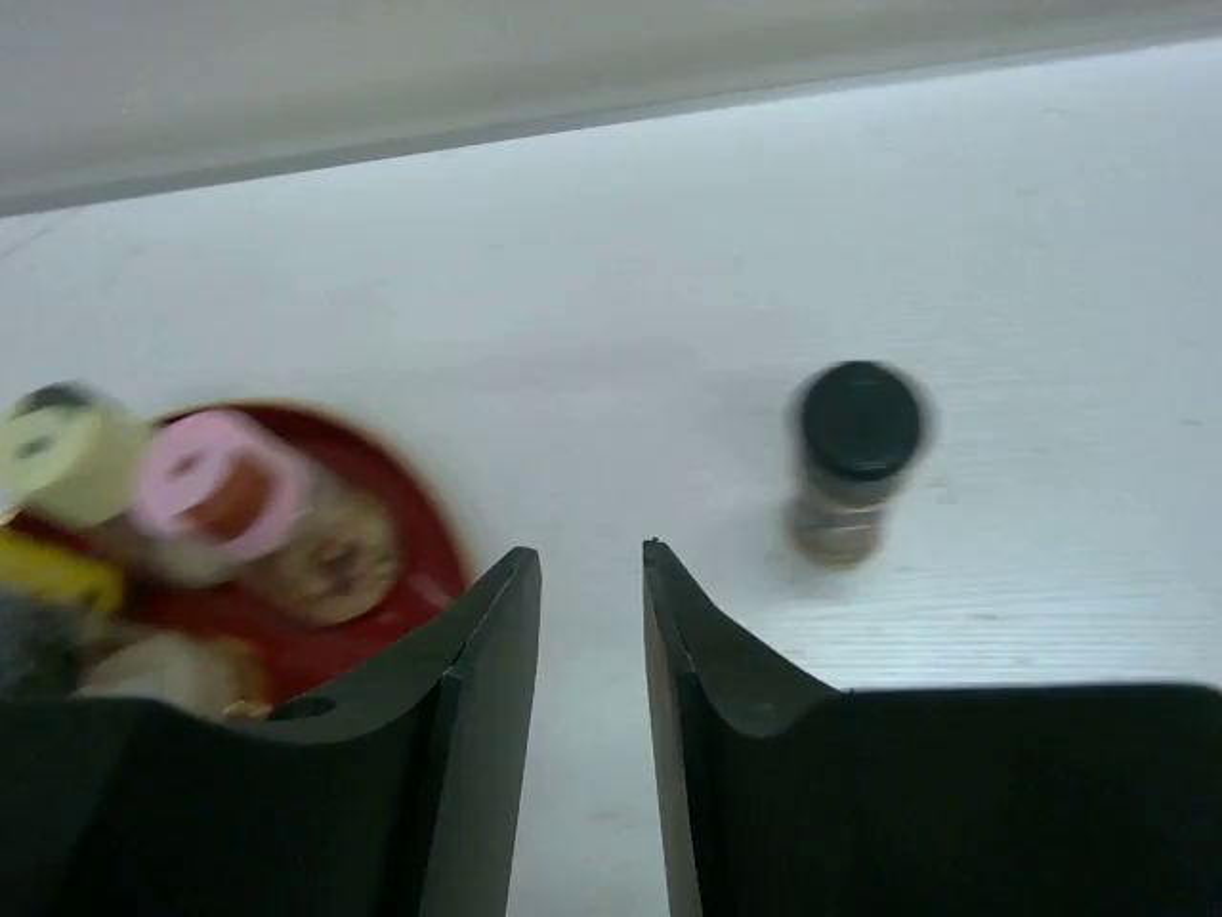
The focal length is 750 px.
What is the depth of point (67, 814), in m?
0.030
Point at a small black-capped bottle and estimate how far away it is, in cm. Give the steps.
Location: (860, 419)
Opposite edges: (801, 461), (914, 463)
Apparent size = sqrt((914 - 801)^2 + (463 - 461)^2) = 113 px
True size ≈ 3.3 cm
Depth = focal length * true size / apparent size = 750 * 3.3 / 113 = 21.9 cm
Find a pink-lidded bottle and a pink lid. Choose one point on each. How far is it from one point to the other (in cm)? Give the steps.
Pink-lidded bottle: pixel (312, 543), depth ≈ 29.3 cm
Pink lid: pixel (218, 482), depth ≈ 25.5 cm
Offset in the image plane ≈ 3.0 cm
Depth offset = 29.3 - 25.5 = 3.8 cm
Distance = sqrt(offset in the image plane^2 + depth offset^2) = sqrt(3.0^2 + 3.8^2) = 4.8 cm
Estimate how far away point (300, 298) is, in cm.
43.3
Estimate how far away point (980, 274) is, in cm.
35.7
